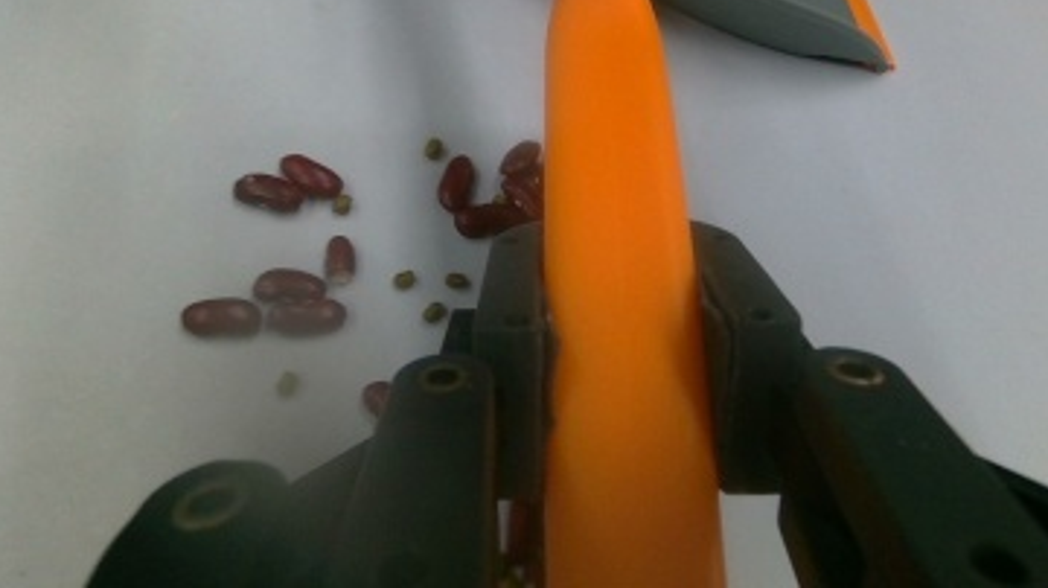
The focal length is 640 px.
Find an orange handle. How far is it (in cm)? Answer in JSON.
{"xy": [633, 507], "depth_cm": 7.3}
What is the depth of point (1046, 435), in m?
0.178
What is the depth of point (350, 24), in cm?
18.4
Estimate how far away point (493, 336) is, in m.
0.075
